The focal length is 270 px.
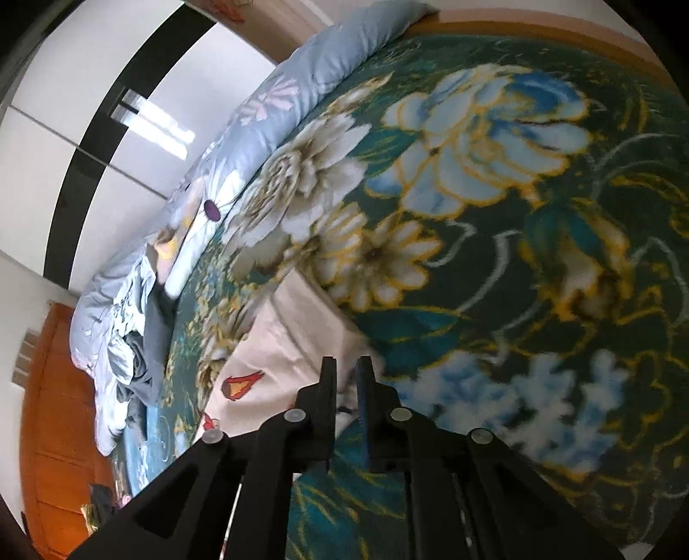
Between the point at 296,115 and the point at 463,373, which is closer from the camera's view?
the point at 463,373

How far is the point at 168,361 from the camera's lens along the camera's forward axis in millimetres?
387

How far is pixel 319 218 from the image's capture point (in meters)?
0.228

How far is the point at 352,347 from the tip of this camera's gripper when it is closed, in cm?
1.5

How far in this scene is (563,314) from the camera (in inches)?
3.38

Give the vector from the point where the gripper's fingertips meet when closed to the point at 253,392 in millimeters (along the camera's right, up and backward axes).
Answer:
(-64, -30, -39)

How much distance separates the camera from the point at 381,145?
21.0cm

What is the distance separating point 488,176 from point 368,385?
137 mm

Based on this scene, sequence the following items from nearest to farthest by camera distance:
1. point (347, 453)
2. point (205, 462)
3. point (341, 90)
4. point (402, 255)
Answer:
point (205, 462) < point (347, 453) < point (402, 255) < point (341, 90)

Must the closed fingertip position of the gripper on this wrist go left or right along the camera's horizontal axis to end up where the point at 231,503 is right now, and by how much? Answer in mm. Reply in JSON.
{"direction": "left", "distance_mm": 31}

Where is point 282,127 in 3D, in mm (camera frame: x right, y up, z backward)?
(-100, 274, -357)

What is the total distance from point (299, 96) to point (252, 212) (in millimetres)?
215

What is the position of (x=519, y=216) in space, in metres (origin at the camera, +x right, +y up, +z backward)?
(0.093, 0.042, -0.113)

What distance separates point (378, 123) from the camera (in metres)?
0.226

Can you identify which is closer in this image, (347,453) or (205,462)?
(205,462)

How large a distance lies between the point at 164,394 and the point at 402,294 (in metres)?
0.447

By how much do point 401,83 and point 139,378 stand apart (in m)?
0.693

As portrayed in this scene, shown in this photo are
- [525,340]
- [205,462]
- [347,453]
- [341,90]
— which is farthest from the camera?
[341,90]

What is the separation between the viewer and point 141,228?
1.293 meters

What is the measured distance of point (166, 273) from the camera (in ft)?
1.360

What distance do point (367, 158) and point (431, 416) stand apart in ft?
0.691

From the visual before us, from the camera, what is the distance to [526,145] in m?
0.117

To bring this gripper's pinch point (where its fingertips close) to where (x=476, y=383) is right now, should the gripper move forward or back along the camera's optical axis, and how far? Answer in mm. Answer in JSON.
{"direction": "back", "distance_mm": 25}

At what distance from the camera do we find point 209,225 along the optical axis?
399 mm

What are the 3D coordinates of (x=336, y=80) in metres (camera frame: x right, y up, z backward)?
(-0.012, 0.360, -0.333)

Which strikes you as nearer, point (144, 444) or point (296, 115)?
point (296, 115)

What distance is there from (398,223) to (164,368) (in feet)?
1.490
